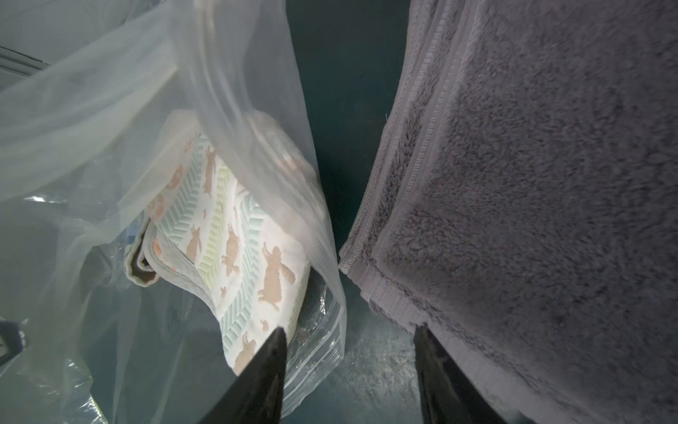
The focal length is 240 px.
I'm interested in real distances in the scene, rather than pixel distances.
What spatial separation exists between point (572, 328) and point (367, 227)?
0.353 feet

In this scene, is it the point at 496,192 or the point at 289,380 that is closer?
the point at 496,192

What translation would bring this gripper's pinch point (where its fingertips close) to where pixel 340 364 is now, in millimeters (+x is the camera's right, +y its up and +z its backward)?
(0, -63, -91)

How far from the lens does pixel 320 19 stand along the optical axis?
0.697 feet

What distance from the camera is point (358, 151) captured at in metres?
0.187

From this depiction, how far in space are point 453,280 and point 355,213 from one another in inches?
3.42

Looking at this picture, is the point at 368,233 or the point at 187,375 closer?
the point at 368,233

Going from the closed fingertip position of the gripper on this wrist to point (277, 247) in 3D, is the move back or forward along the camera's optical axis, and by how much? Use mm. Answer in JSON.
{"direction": "forward", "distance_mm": 53}

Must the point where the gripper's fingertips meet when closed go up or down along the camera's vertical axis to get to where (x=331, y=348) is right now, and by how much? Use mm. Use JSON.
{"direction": "down", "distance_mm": 53}

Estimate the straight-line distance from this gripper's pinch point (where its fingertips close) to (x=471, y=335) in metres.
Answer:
0.067

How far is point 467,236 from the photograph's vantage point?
0.113 meters

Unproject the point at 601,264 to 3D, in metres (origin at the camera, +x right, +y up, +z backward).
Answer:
(0.102, -0.020, -0.092)

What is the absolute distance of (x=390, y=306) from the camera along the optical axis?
5.79 inches

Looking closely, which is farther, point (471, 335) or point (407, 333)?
point (407, 333)

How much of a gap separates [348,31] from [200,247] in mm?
220

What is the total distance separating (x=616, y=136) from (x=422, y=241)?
0.264ft

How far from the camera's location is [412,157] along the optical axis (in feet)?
0.455

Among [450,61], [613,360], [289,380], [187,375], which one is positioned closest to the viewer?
[613,360]

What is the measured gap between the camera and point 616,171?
0.090 m

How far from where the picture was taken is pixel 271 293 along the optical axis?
6.06 inches

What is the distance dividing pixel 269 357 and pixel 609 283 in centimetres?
12.9

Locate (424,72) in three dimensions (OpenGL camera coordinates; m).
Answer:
(0.049, 0.074, -0.138)

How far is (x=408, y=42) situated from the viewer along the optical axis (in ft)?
0.525

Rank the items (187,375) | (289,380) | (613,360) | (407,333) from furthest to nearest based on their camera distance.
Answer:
1. (187,375)
2. (289,380)
3. (407,333)
4. (613,360)

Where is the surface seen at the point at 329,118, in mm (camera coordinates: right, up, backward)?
(-9, 72, -202)

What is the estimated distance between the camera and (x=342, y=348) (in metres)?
0.185

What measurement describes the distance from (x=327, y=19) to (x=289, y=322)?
23.1 centimetres
